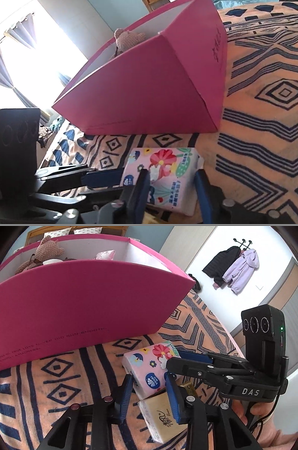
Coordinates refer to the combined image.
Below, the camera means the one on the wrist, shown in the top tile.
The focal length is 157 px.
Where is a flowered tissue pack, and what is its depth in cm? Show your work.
Position in the image: (167, 179)
Edges: (154, 206), (170, 148)
Size in the image = √((170 − 154)² + (206 − 148)²) = 60 px
Physical size ≈ 5.0 cm
Depth = focal length × physical size / size in the image = 157 × 5.0 / 60 = 13.1 cm
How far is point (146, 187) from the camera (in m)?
0.10
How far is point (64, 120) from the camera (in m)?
1.81
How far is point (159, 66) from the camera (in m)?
0.10
